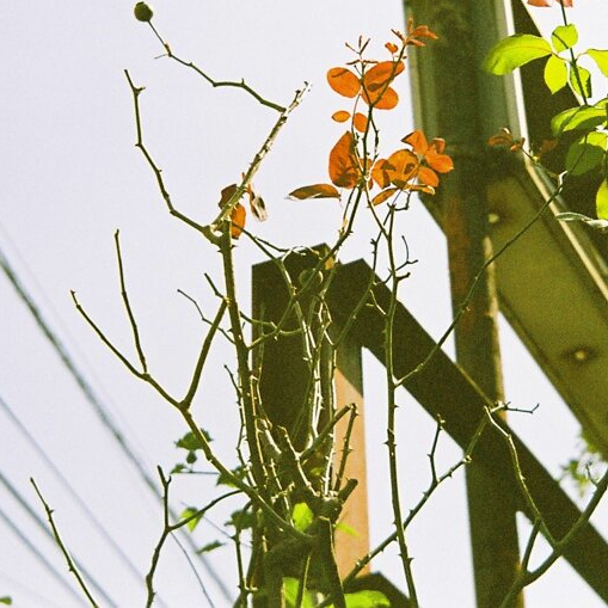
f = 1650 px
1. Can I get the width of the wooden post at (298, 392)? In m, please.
0.103 m
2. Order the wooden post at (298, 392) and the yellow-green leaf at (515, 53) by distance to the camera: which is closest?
The yellow-green leaf
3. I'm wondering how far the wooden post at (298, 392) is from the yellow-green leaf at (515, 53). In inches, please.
18.5 in
